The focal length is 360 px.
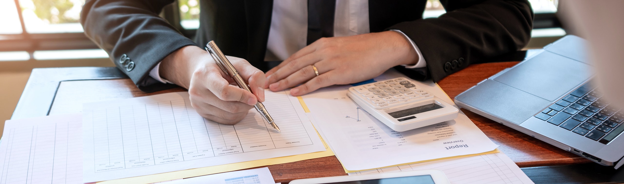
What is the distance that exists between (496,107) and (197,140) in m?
0.57

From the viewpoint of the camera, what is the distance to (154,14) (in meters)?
1.02

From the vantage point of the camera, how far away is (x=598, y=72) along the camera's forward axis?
210 millimetres

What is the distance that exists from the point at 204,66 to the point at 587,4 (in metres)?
0.60

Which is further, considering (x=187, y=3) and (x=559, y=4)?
(x=187, y=3)

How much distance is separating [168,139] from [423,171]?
1.39 feet

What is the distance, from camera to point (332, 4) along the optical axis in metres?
1.11

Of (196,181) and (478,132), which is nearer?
(196,181)

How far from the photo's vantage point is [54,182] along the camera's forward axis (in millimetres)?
525

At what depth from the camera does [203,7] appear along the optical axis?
45.3 inches

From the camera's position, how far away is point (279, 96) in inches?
31.8

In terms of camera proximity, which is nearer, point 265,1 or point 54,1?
point 265,1

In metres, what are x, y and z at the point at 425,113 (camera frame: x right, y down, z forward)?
(0.21, 0.04, 0.68)

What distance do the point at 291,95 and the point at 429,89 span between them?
32 cm

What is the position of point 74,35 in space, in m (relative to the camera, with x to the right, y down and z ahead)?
(-1.54, -0.36, 2.36)

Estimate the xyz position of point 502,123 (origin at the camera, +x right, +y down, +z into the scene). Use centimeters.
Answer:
(35, 6, 67)

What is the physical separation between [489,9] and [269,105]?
0.71 m

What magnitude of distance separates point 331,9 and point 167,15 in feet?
4.72

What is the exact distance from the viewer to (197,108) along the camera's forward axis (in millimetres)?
686

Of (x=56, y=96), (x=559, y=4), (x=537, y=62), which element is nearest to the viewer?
(x=559, y=4)

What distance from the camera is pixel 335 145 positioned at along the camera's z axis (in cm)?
62

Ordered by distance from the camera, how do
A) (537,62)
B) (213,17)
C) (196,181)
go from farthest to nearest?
(213,17)
(537,62)
(196,181)

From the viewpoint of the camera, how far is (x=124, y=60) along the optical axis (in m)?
0.87
